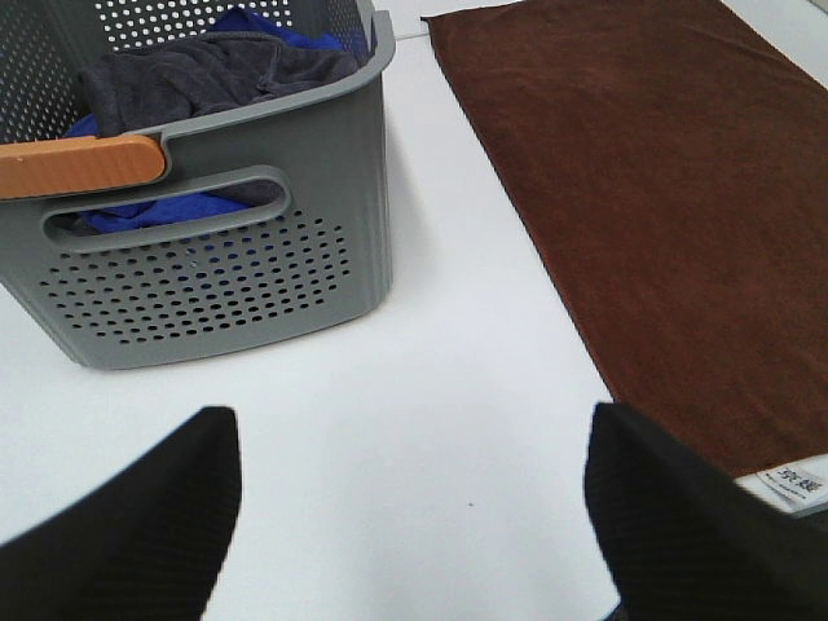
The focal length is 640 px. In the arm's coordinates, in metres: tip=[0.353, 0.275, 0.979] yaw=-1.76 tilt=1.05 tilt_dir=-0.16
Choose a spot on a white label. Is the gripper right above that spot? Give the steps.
White label: at (791, 484)
Spot straight below the gripper: below the picture
Offset right in the picture: about 0.202 m
Offset up in the picture: about 0.087 m
Picture right, in the arm's axes = (cos(yaw), sin(yaw)) = (cos(-1.76), sin(-1.76)) = (-0.188, -0.982)
Picture up, in the arm's axes = (-sin(yaw), cos(yaw)) = (0.982, -0.188)
Move = offset right * picture right + offset up * picture up = 0.202 * (-0.188, -0.982) + 0.087 * (0.982, -0.188) = (0.047, -0.215) m
Target = tip + move = (0.353, 0.275) + (0.047, -0.215) = (0.400, 0.060) m
Distance to move = sqrt(0.047^2 + (-0.215)^2) = 0.220 m
Lined up (within 0.02 m)? 0.220 >= 0.02, so no
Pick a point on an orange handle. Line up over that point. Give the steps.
Orange handle: at (76, 166)
Spot straight below the gripper: below the picture
Offset right in the picture: about -0.149 m
Offset up in the picture: about 0.168 m
Picture right, in the arm's axes = (cos(yaw), sin(yaw)) = (cos(-1.76), sin(-1.76)) = (-0.188, -0.982)
Picture up, in the arm's axes = (-sin(yaw), cos(yaw)) = (0.982, -0.188)
Move = offset right * picture right + offset up * picture up = -0.149 * (-0.188, -0.982) + 0.168 * (0.982, -0.188) = (0.193, 0.115) m
Target = tip + move = (0.353, 0.275) + (0.193, 0.115) = (0.546, 0.390) m
Distance to move = sqrt(0.193^2 + 0.115^2) = 0.225 m
Lined up to begin with (within 0.02 m)? 0.225 >= 0.02, so no
